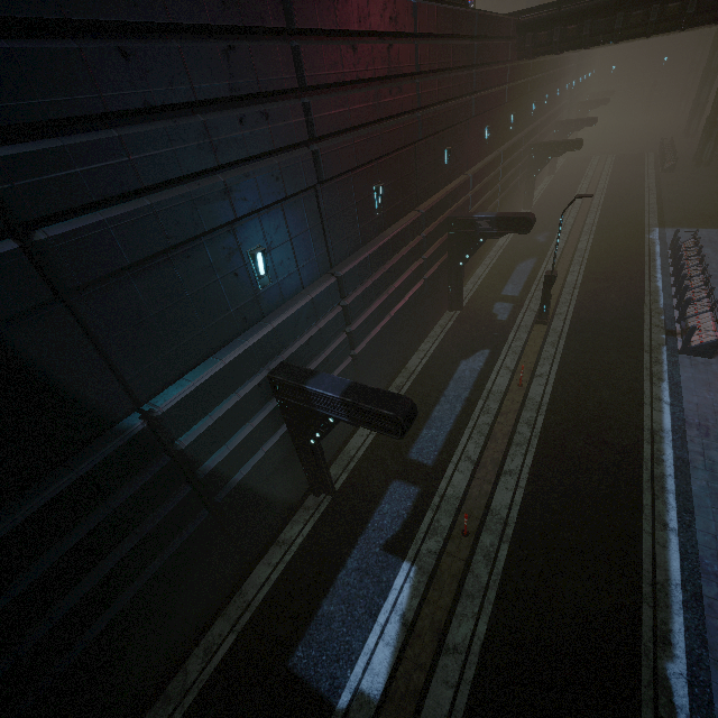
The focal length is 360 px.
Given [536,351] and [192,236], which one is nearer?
[192,236]

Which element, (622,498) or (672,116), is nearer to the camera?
(622,498)

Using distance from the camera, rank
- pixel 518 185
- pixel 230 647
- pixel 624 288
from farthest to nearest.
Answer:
pixel 518 185, pixel 624 288, pixel 230 647

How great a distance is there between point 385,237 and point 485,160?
12140mm

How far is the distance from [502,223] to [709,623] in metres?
13.8

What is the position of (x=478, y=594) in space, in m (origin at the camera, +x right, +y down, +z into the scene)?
(2.85, 5.61, 8.56)

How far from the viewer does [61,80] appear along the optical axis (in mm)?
4438

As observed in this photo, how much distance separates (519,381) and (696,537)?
6439 mm

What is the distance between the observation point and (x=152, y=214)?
5.65 metres

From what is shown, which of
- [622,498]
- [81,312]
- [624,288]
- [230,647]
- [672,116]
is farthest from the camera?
[672,116]

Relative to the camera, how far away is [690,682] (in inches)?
271

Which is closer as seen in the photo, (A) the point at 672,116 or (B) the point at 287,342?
(B) the point at 287,342

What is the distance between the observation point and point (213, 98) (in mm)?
6102

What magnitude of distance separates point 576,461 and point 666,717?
5.66 m

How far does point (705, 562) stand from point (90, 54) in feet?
49.0

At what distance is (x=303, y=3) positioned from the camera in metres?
7.26

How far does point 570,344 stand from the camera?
15438 millimetres

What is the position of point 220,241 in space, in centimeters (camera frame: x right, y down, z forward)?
(-271, -229, 702)

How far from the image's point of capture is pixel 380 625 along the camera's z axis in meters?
8.35

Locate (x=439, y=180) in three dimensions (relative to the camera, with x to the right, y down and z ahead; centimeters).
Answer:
(341, -761, 1526)

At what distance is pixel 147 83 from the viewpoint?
5.23 m

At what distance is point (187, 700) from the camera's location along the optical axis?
7.78 meters

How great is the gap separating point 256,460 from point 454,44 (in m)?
16.2
